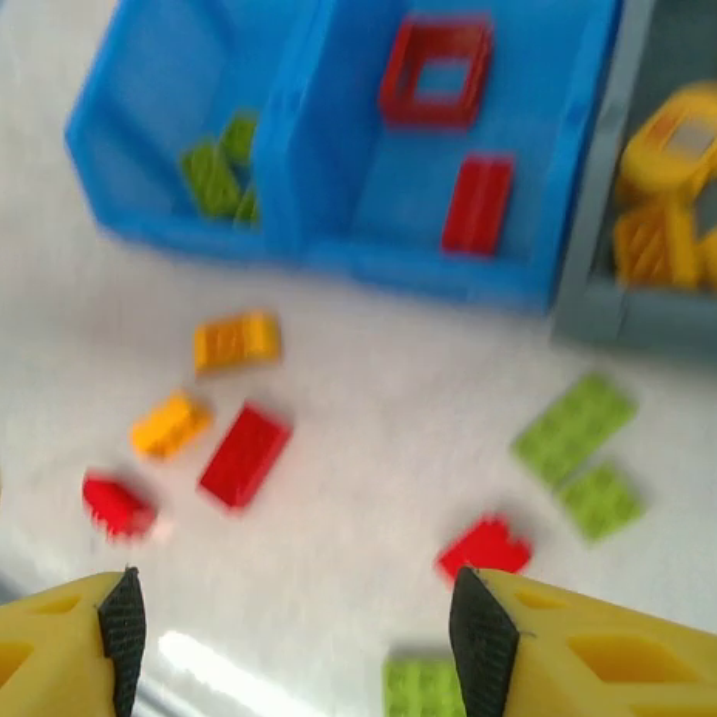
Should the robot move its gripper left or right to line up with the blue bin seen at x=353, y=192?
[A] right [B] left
A
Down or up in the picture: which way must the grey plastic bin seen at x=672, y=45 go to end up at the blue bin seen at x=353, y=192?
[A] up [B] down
B
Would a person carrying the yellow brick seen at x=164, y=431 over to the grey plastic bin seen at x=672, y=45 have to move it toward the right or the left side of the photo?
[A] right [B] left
A
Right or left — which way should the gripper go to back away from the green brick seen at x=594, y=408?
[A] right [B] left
B
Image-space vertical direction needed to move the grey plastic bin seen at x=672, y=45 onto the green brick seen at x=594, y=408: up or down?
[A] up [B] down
B
